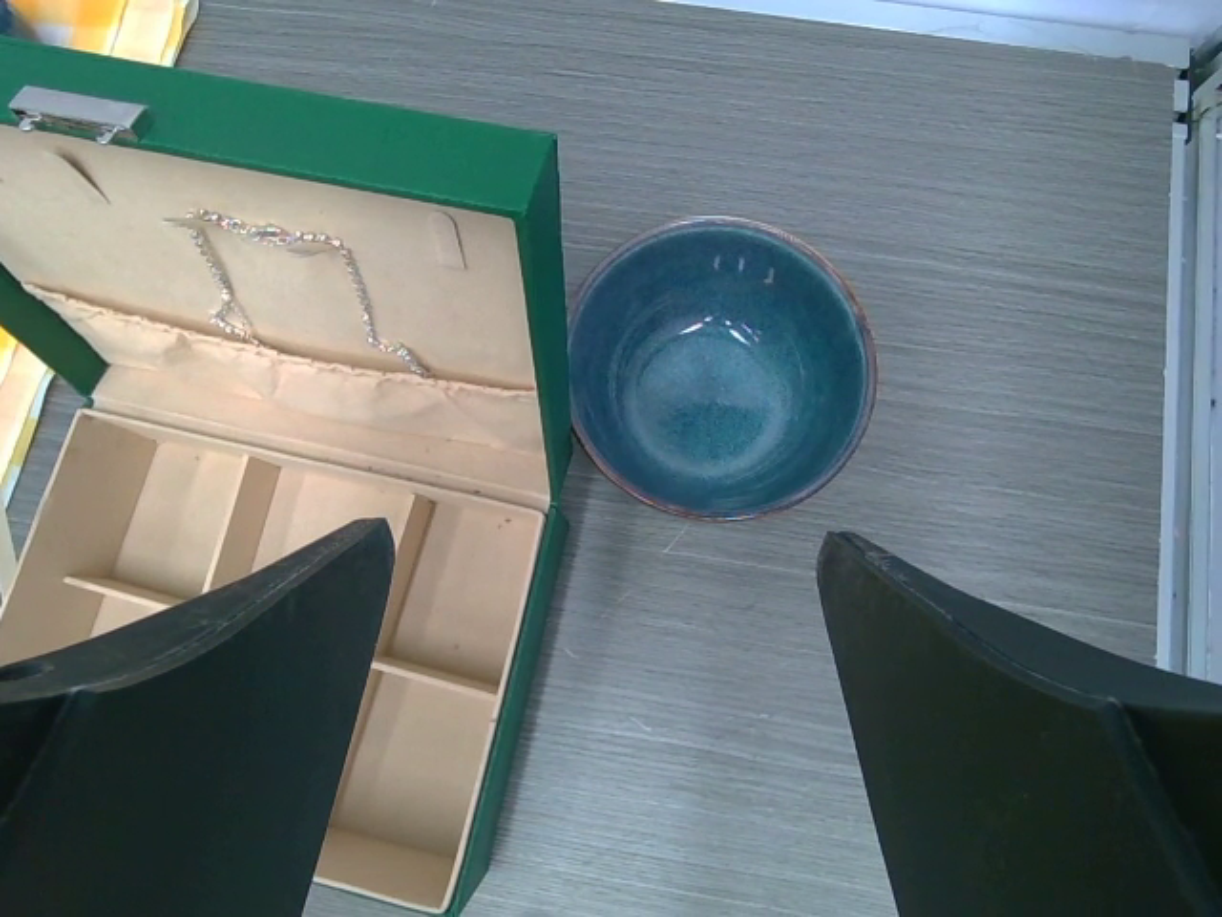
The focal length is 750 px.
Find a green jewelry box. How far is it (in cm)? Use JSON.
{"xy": [226, 249], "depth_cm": 24.6}
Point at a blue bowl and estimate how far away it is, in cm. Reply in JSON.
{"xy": [722, 344], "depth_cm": 38.4}
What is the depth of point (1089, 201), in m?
0.410
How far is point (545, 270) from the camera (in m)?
0.210
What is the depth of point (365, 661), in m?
0.138
